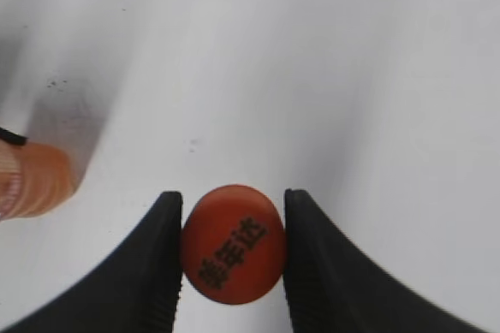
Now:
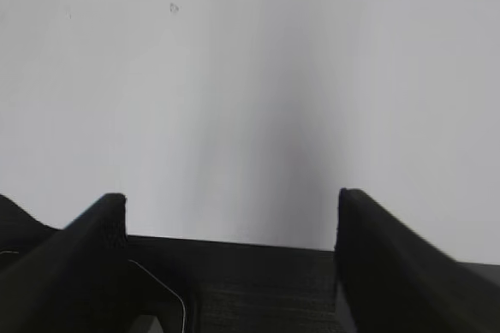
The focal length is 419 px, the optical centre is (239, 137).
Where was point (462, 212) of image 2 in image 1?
out of view
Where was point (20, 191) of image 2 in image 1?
out of view
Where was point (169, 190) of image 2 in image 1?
out of view
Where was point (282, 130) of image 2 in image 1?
out of view
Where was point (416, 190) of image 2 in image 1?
out of view
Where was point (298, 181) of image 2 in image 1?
out of view
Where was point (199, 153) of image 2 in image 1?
out of view
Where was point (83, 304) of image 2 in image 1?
on the gripper
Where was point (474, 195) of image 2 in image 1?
out of view
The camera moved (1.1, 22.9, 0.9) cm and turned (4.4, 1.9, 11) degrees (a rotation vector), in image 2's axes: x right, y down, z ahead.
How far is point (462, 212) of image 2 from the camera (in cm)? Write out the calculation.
Match in image 1: out of view, so can't triangulate
Depth by eye ≈ 34.4 cm
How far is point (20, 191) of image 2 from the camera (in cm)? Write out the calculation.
Match in image 1: out of view, so can't triangulate
Depth by eye ≈ 32.5 cm
